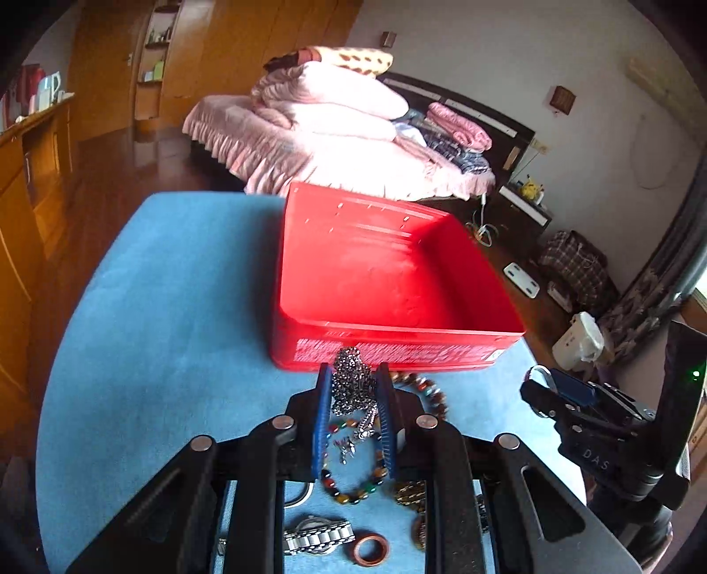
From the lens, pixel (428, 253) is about 419 mm away.
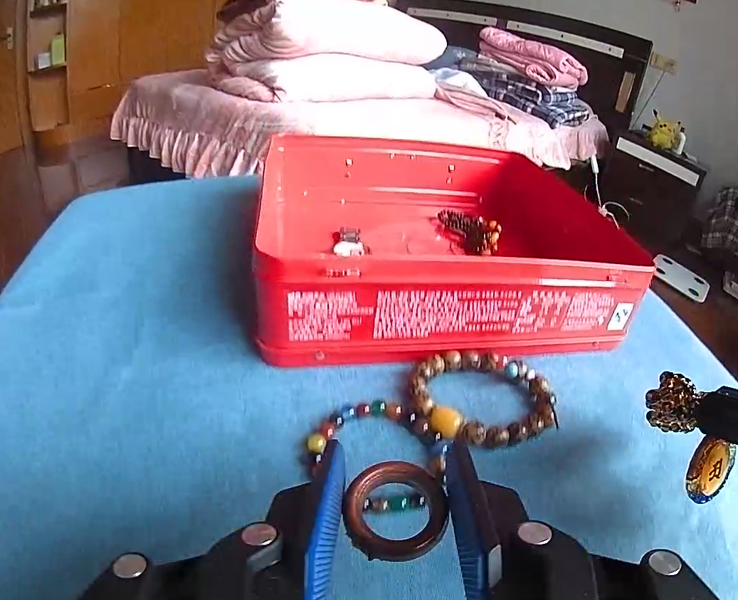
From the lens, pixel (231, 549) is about 65 mm away.
